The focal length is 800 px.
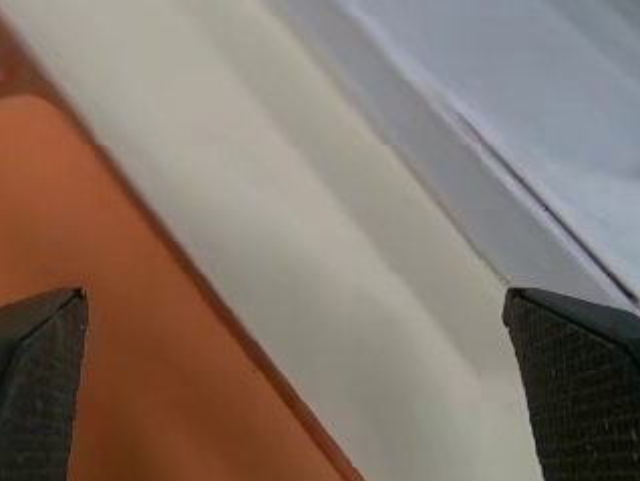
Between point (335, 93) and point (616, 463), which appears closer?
point (616, 463)

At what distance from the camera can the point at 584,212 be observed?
0.635ft

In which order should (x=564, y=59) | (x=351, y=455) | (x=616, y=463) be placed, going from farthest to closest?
(x=564, y=59)
(x=351, y=455)
(x=616, y=463)

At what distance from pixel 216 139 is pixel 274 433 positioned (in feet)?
0.253

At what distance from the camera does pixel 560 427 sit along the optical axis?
0.092 meters

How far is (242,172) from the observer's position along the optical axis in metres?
0.180

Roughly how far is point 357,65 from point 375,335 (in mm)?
71

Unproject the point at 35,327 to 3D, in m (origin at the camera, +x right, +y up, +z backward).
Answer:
(-0.030, -0.009, -0.080)

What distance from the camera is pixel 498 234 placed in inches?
7.31

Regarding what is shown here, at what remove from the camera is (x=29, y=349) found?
0.248ft

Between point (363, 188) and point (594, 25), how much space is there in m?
0.096

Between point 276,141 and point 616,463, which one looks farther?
point 276,141

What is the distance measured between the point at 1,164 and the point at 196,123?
49 mm

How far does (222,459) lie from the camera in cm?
12.4

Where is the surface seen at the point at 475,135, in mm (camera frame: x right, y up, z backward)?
(36, 25, -193)

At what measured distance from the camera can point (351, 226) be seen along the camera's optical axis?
0.595ft

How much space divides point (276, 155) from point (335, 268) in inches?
1.23

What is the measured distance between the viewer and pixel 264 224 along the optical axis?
17.4cm

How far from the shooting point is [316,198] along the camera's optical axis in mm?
182

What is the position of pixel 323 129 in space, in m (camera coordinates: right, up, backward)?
(0.000, 0.027, -0.194)

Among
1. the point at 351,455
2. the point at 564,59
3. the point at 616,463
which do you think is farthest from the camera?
the point at 564,59

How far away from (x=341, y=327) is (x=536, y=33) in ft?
0.360
